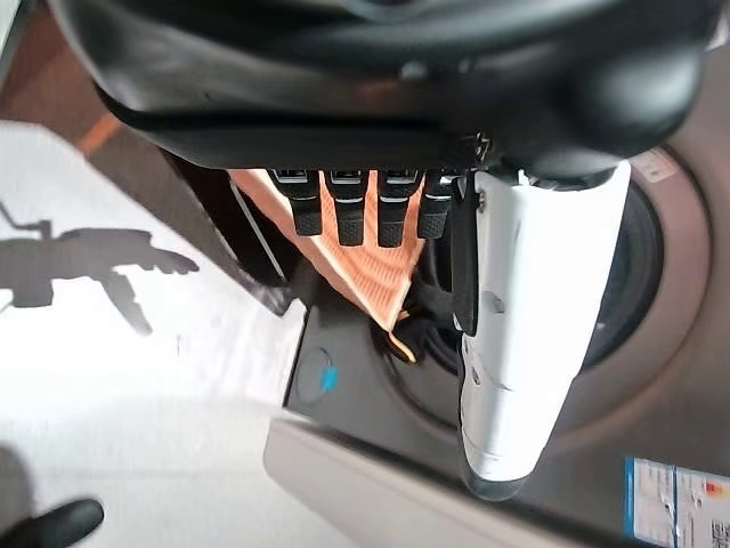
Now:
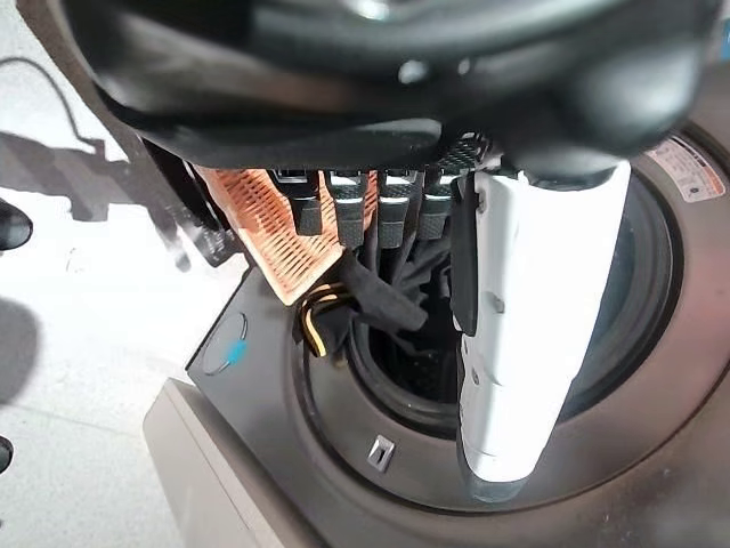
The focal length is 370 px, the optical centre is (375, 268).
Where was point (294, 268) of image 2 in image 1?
[380, 300]
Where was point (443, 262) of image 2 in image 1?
hidden
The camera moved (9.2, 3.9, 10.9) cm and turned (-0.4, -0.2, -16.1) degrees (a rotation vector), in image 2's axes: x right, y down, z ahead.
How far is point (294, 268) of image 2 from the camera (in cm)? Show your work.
In image 1: (380, 300)
Lens distortion: small
Without the rotation = (380, 300) rotated by (0.4, 0.2, 16.1) degrees = (373, 298)
Shift in x = 373 − 294 = 79 px
Pixels from centre = 373 − 375 = -2 px
Depth = (focal length × move right − pixels from centre × move ahead) ÷ shift = (370 × 9.2 − (-2) × 10.9) ÷ 79 = (3404 − (-21.8)) ÷ 79 = 3425.8 ÷ 79 = 43.4 cm
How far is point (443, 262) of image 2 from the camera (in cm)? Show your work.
In image 1: hidden, so can't triangulate
Depth by eye ≈ 47.6 cm
